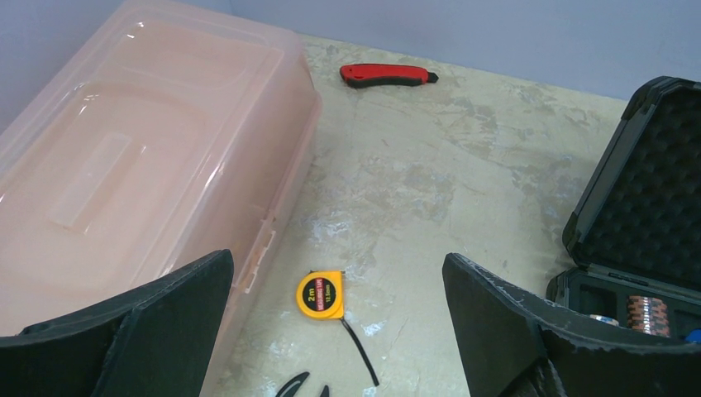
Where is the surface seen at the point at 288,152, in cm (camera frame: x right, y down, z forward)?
(-7.0, -5.0, 37.8)

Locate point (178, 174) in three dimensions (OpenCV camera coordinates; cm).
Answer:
(-13.6, -2.0, 27.4)

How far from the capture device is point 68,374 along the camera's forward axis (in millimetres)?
63

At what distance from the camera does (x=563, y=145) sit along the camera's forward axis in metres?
0.547

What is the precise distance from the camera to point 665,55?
51.1 cm

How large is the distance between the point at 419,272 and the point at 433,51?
14.89 inches

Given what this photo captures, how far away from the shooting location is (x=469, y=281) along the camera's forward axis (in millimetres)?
114

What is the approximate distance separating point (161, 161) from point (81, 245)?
8.0cm

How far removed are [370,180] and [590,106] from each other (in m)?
0.393

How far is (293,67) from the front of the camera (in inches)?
13.83

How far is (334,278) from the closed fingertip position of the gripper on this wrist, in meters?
0.293

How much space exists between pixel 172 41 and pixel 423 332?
0.410m

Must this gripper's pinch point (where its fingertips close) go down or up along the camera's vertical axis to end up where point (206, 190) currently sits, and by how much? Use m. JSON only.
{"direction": "up", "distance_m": 0.032}

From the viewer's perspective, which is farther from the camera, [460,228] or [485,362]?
[460,228]

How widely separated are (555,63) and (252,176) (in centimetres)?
52.0

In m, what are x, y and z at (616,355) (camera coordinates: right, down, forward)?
(0.038, 0.023, 0.052)

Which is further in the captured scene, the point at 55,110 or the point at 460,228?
the point at 460,228

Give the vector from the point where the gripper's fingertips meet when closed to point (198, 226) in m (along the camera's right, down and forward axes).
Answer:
(-0.108, -0.005, 0.115)

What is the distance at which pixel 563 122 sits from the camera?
0.565m

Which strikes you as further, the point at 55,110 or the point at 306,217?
the point at 306,217

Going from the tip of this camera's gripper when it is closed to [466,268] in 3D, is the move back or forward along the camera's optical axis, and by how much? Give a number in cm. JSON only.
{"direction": "back", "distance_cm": 2.9}

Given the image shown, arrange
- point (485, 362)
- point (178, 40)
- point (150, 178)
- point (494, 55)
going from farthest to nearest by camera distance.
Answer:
point (494, 55) > point (178, 40) > point (150, 178) > point (485, 362)

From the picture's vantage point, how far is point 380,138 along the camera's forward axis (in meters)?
0.544

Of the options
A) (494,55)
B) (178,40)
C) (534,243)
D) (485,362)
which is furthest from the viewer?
(494,55)

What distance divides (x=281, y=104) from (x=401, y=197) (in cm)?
22.8

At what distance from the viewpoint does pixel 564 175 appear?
524 millimetres

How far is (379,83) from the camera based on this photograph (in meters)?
0.583
